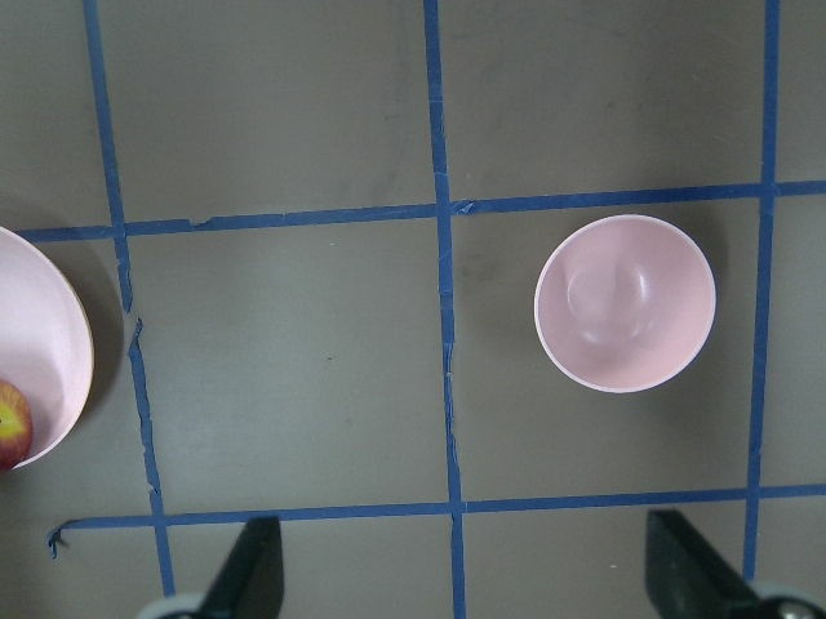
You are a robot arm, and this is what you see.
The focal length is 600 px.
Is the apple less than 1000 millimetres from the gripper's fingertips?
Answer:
Yes.
